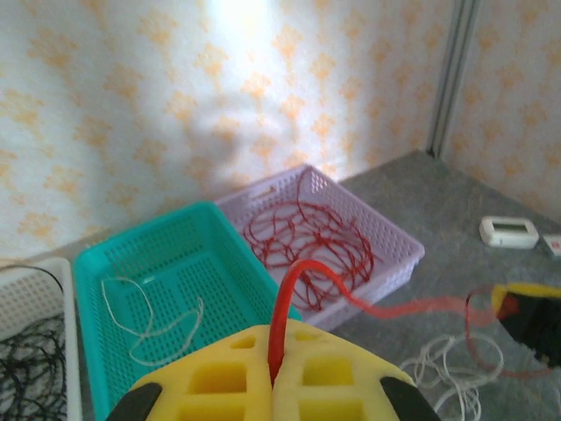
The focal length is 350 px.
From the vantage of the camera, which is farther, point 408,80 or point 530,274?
point 408,80

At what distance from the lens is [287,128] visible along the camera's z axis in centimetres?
70.8

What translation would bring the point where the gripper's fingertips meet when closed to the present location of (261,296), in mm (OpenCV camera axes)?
(-24, 95, 434)

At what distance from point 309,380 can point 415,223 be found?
70.6 centimetres

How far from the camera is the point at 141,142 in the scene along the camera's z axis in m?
0.584

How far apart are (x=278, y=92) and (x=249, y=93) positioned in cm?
6.1

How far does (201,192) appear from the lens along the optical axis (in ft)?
2.275

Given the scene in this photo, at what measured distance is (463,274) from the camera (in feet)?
1.989

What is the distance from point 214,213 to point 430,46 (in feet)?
1.979

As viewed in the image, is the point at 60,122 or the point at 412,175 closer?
the point at 60,122

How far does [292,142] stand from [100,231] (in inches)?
16.36

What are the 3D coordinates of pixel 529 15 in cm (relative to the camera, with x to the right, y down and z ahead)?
(47.5, -36.7, 64.2)

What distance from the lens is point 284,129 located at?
2.313 feet

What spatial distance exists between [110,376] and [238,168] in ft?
1.389

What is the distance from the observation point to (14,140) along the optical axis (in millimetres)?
496

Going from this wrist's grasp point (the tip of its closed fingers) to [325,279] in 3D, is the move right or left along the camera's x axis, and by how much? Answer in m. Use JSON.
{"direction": "right", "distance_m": 0.087}

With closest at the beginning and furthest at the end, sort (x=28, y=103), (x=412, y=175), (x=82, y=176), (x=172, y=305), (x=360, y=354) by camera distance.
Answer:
(x=360, y=354), (x=28, y=103), (x=82, y=176), (x=172, y=305), (x=412, y=175)

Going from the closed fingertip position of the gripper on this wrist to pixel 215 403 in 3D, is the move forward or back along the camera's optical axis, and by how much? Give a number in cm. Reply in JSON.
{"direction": "back", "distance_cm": 3.4}

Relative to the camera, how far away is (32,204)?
0.556 m

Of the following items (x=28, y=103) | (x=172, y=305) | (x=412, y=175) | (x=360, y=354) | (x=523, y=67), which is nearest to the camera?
(x=360, y=354)

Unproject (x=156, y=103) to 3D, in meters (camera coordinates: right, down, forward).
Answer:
(-0.196, -0.177, 0.561)

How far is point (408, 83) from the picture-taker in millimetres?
793

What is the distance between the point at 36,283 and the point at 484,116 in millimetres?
982

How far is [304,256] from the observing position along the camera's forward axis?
26.24 inches

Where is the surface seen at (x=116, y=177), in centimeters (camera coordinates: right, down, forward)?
(-27.8, -5.9, 59.6)

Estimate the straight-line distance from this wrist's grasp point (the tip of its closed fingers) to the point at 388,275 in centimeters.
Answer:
46.6
